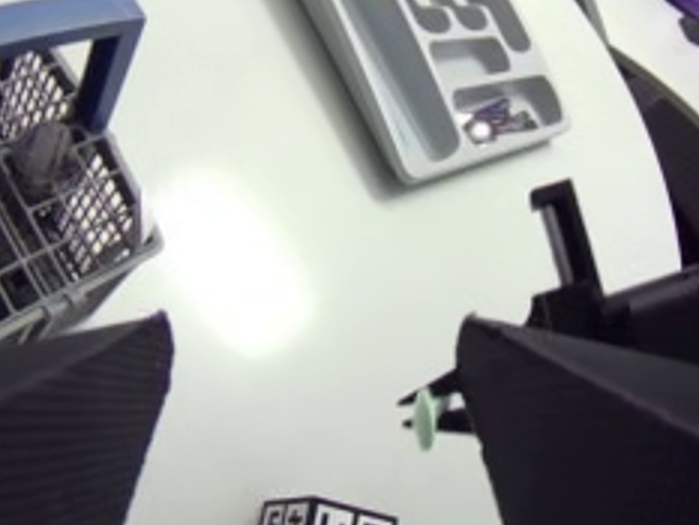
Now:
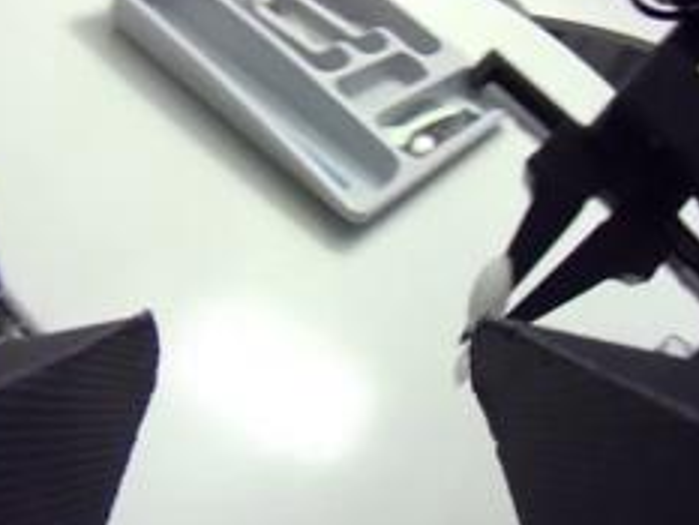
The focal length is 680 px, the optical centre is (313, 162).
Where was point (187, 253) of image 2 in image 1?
[247, 150]
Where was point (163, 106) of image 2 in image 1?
[268, 0]
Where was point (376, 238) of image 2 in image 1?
[416, 203]
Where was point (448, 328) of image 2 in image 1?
[443, 308]
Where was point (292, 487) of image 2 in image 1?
[268, 400]
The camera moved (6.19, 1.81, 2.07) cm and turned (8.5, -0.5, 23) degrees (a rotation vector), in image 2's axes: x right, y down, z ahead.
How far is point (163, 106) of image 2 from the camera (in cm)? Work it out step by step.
In image 1: (268, 0)
Lens distortion: small
With the camera's turn undone = (268, 0) rotated by (-8.5, 0.5, -23) degrees = (236, 130)
Disparity in x = 236 − 163 = 73 px
Pixels from centre = 236 − 313 = -77 px
Depth = (focal length × move right − pixels from centre × move ahead) ÷ disparity = (680 × 6.19 − (-77) × 2.07) ÷ 73 = (4209.2 − (-159.39)) ÷ 73 = 4368.59 ÷ 73 = 59.8 cm
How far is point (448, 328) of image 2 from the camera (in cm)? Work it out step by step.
In image 1: (443, 308)
Lens distortion: small
With the camera's turn undone = (443, 308) rotated by (-8.5, 0.5, -23) degrees = (523, 348)
Disparity in x = 523 − 448 = 75 px
Pixels from centre = 523 − 313 = 210 px
Depth = (focal length × move right − pixels from centre × move ahead) ÷ disparity = (680 × 6.19 − 210 × 2.07) ÷ 75 = (4209.2 − 434.7) ÷ 75 = 3774.5 ÷ 75 = 50.3 cm
